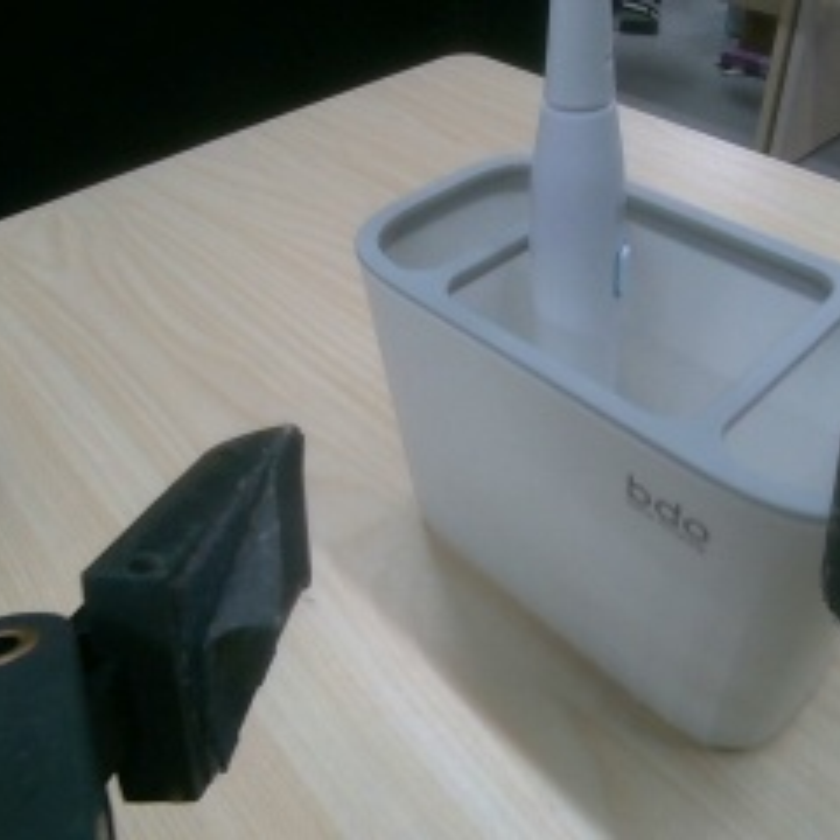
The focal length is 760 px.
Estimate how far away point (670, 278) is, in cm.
22.0
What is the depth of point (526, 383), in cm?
16.5
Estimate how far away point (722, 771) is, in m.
0.21
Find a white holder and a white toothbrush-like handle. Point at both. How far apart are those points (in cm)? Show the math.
White holder: pixel (666, 456), depth ~ 14.6 cm
White toothbrush-like handle: pixel (579, 166), depth ~ 17.2 cm
Gap across the image ~ 6.6 cm
Depth gap = 17.2 - 14.6 = 2.6 cm
Total distance = sqrt(gap across the image**2 + depth gap**2) = sqrt(6.6**2 + 2.6**2) = 7.1 cm
